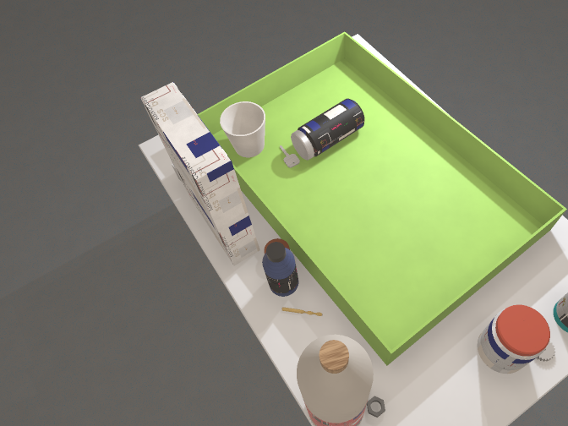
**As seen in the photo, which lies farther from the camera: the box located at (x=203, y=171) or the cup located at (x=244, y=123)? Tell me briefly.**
It's the cup.

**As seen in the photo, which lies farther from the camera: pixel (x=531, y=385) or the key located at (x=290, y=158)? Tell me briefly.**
It's the key located at (x=290, y=158).

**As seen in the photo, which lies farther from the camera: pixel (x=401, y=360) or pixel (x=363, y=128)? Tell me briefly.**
It's pixel (x=363, y=128).

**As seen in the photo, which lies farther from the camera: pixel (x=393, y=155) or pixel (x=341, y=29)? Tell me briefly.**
It's pixel (x=341, y=29).

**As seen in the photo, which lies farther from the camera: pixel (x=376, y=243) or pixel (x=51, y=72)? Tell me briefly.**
It's pixel (x=51, y=72).

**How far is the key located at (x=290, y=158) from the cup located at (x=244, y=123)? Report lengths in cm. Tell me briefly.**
Close to 12 cm.

